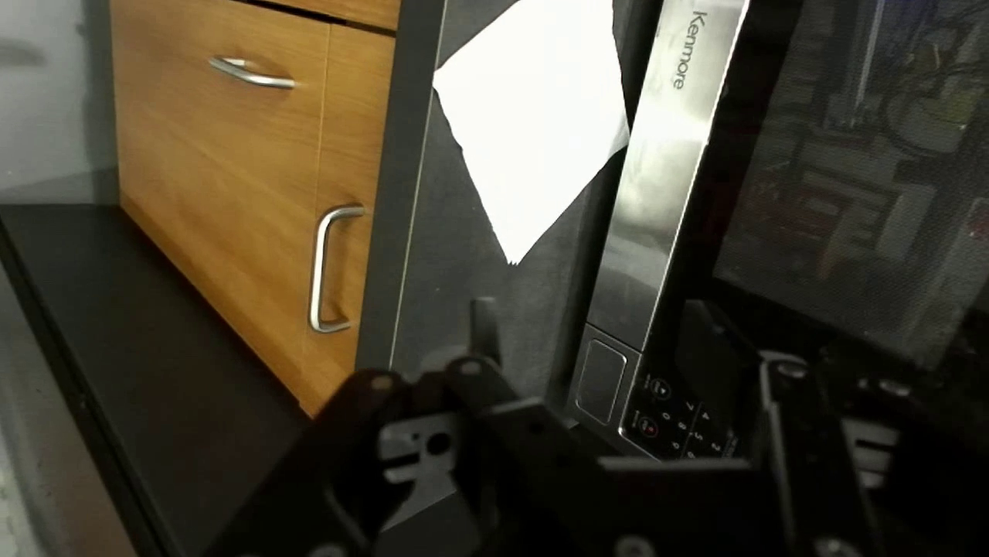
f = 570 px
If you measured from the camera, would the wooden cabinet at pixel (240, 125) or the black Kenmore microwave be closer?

black Kenmore microwave

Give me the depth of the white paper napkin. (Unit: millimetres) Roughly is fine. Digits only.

359

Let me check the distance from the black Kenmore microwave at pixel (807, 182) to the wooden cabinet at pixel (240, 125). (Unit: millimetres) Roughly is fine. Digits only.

473

